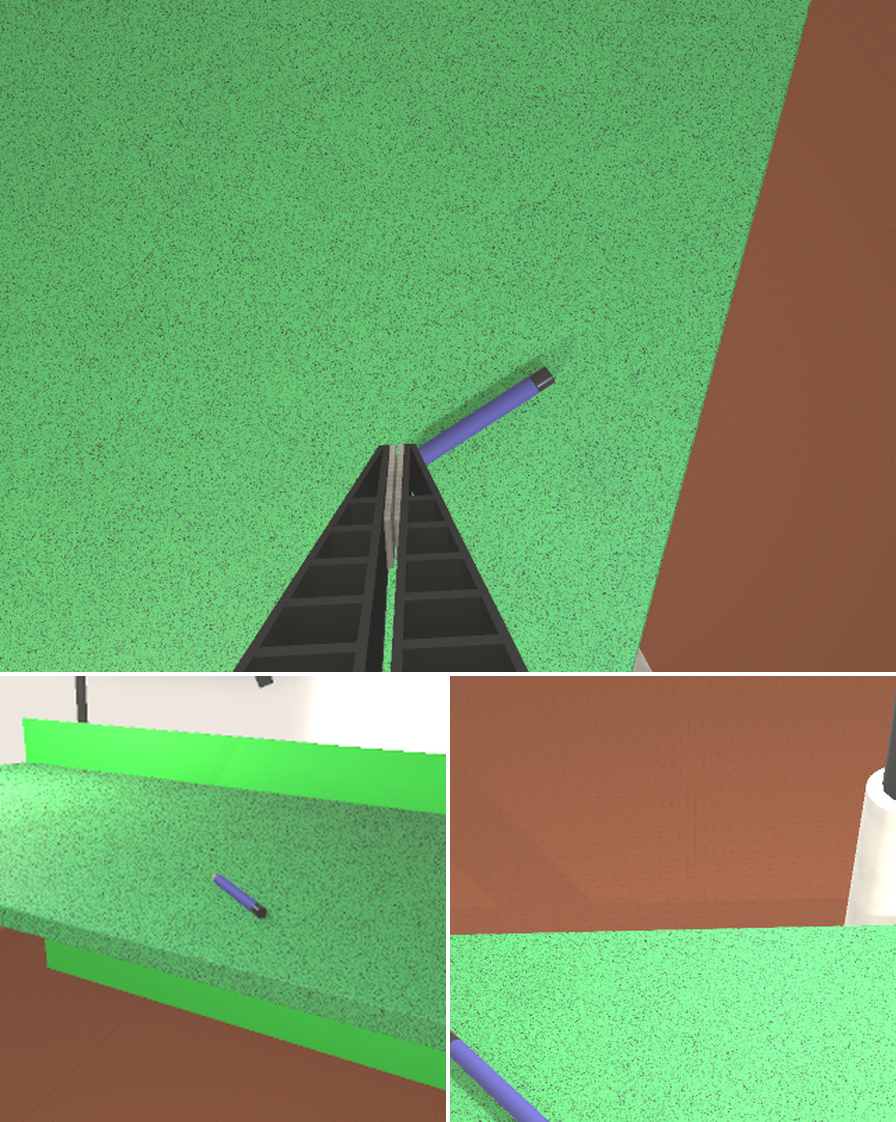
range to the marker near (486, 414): 1.4ft
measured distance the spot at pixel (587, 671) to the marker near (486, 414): 0.7ft
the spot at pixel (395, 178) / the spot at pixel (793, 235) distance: 4.0ft
